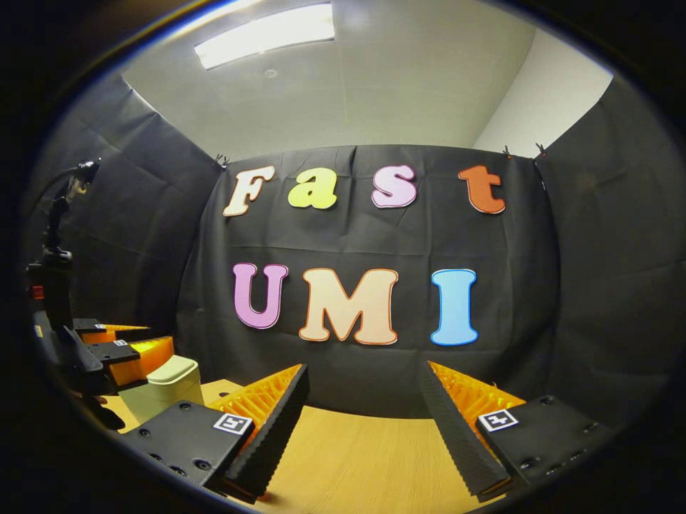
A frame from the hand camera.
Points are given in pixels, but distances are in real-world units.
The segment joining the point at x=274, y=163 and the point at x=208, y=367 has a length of 122.6 cm.
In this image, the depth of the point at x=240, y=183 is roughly 118.5 cm.
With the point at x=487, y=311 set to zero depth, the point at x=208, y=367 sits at 23.6 cm.
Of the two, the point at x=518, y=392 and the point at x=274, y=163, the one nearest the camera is the point at x=518, y=392.
